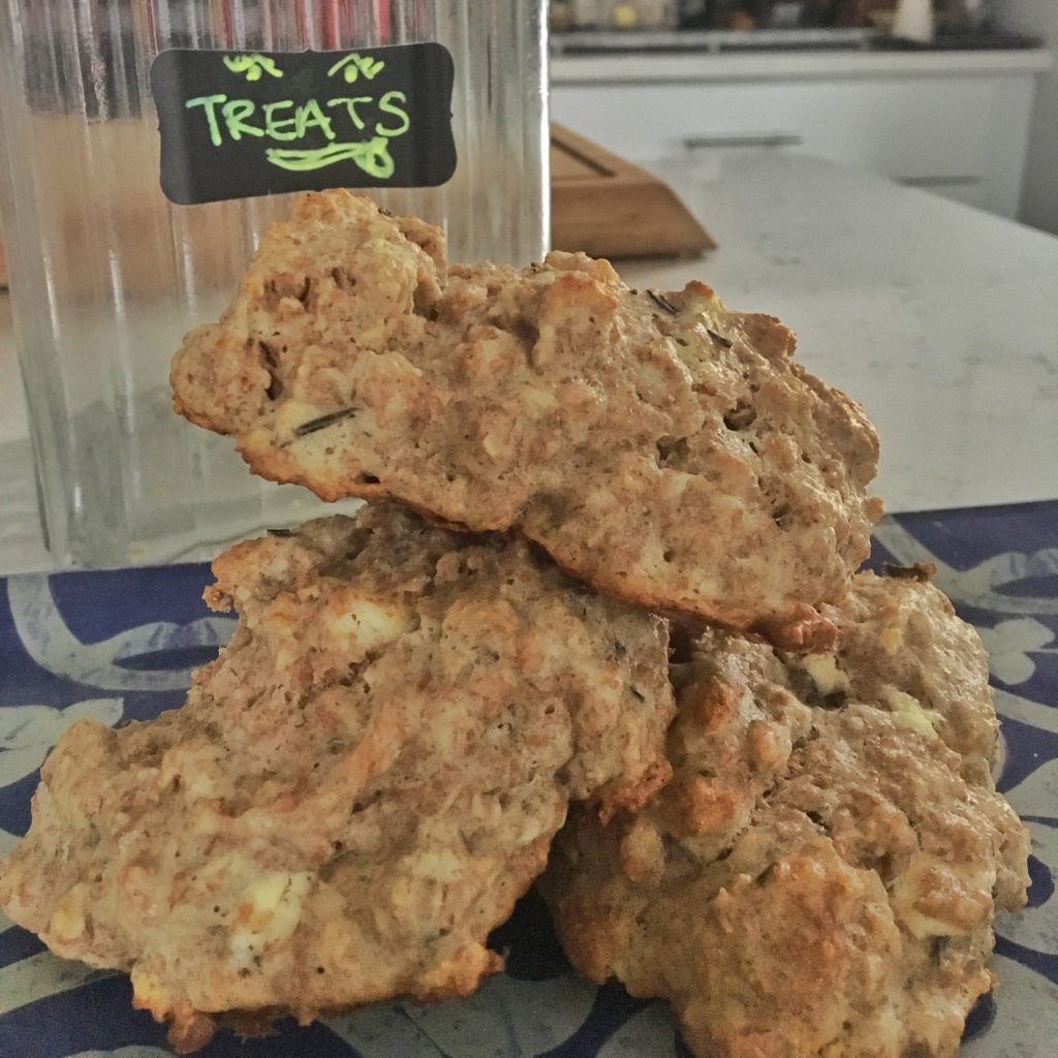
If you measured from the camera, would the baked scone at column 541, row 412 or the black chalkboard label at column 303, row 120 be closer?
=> The baked scone
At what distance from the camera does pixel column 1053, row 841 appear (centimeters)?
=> 28.3 cm
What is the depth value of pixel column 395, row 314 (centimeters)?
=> 25.1 cm
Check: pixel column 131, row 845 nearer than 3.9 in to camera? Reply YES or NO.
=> NO
